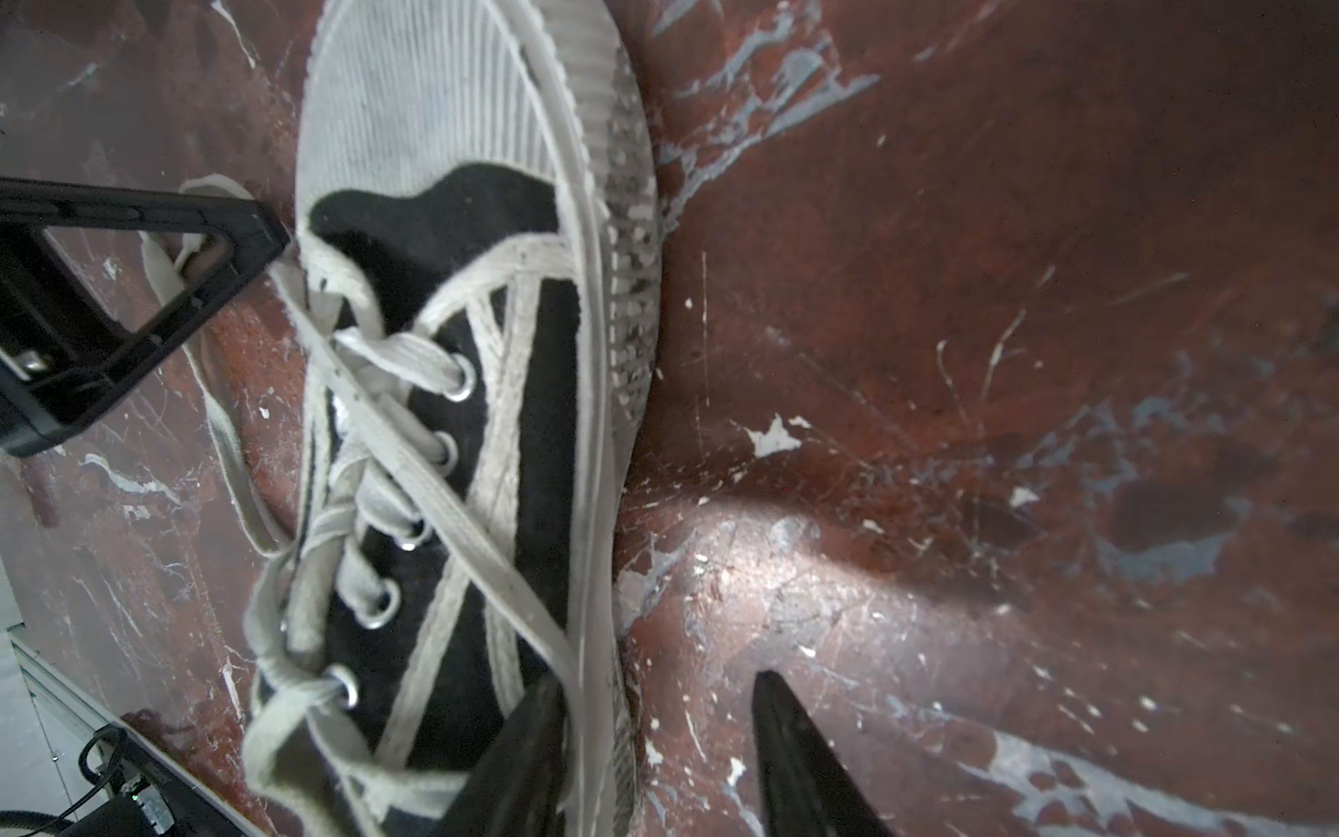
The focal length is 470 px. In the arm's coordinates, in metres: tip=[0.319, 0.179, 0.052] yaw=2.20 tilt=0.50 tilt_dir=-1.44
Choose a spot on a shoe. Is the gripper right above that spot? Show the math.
Shoe: pixel (471, 298)
Spot straight below the gripper: (714, 578)
Gap right in the picture ≈ -0.034 m
Gap up in the picture ≈ 0.072 m
Picture right, in the arm's axes = (cos(yaw), sin(yaw)) = (cos(2.20), sin(2.20)) = (-0.589, 0.808)
Picture up, in the arm's axes = (-sin(yaw), cos(yaw)) = (-0.808, -0.589)
Move = gap right × picture right + gap up × picture up = -0.034 × (-0.589, 0.808) + 0.072 × (-0.808, -0.589) = (-0.038, -0.070) m
New position = tip + move = (0.319, 0.179) + (-0.038, -0.070) = (0.281, 0.109) m
Length of the move = √((-0.038)² + (-0.070)²) = 0.080 m
Lined up (within 0.02 m)? 0.080 ≥ 0.02, so no
